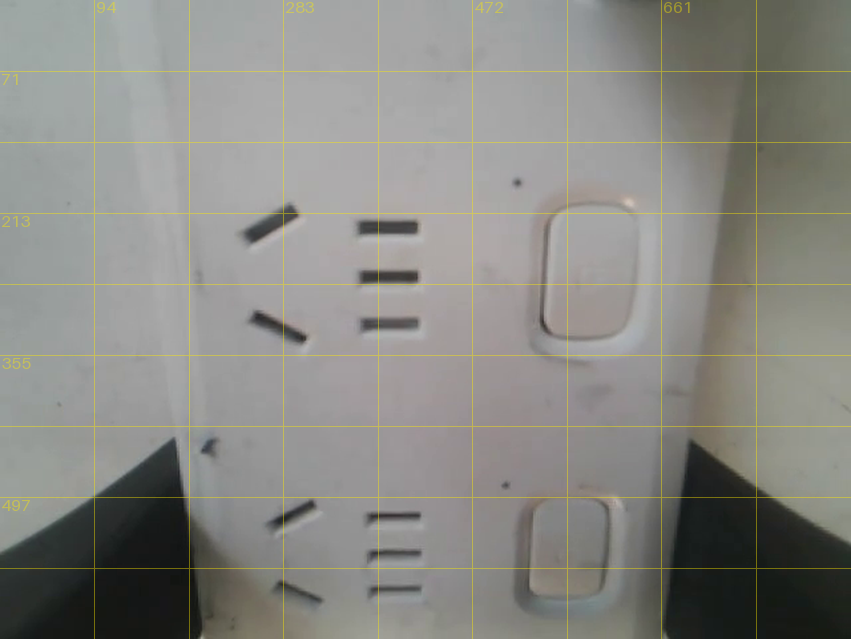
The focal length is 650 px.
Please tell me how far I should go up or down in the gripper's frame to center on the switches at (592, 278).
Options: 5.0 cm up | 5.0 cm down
5.0 cm up
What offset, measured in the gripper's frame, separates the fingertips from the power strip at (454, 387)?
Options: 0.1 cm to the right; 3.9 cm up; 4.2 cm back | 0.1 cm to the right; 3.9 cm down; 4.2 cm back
0.1 cm to the right; 3.9 cm up; 4.2 cm back
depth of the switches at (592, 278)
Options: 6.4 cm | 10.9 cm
6.4 cm
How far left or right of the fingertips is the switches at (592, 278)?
1.5 cm to the right
